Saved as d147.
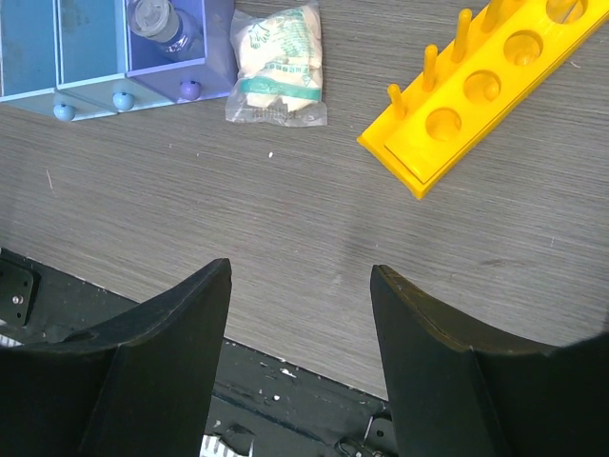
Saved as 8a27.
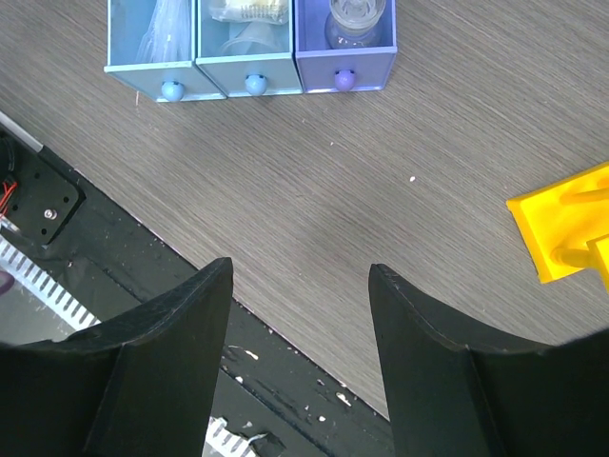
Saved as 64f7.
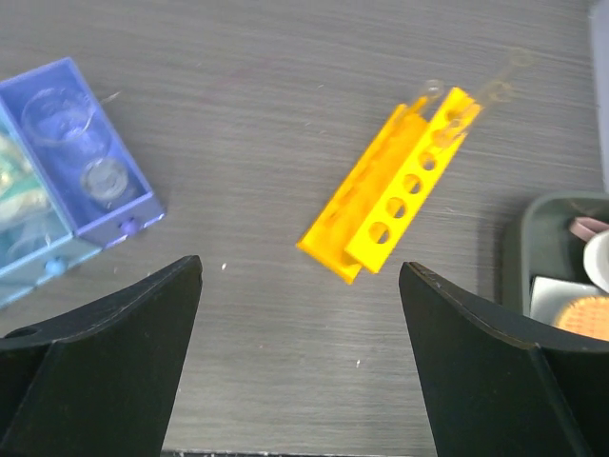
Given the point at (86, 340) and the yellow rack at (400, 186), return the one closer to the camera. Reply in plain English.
That's the point at (86, 340).
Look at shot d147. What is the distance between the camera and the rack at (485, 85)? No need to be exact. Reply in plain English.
Its depth is about 23 cm.
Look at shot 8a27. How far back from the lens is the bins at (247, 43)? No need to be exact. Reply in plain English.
About 33 cm from the camera.
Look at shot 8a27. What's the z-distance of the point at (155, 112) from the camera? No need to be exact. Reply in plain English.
Approximately 37 cm.
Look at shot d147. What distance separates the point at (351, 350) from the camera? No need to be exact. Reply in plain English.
The camera is 35 cm from the point at (351, 350).
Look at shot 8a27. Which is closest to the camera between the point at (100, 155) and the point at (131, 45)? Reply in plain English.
The point at (131, 45) is closest.
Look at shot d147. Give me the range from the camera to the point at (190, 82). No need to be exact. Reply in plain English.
34 cm from the camera.
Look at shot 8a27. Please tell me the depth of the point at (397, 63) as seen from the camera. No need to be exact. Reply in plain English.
Estimated at 34 cm.
